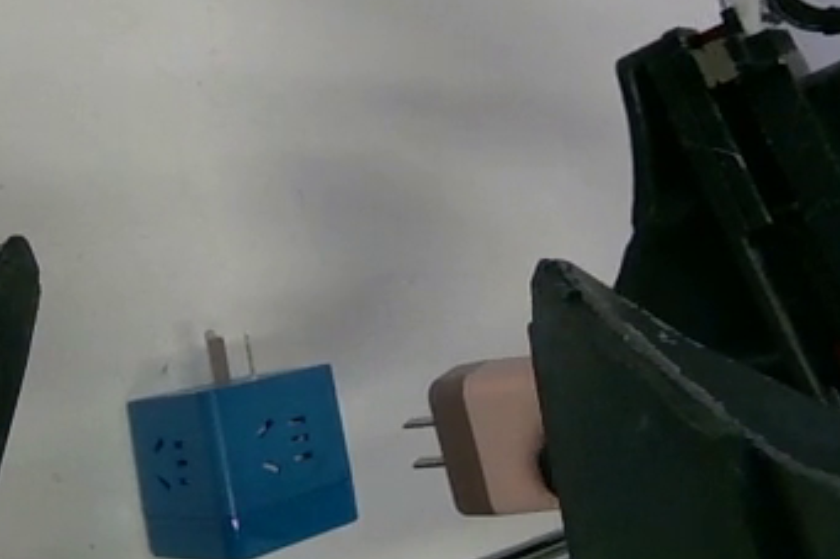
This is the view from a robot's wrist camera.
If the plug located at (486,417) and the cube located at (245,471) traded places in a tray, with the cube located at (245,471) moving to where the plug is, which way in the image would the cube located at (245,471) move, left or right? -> right
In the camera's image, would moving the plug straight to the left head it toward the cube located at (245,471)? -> yes
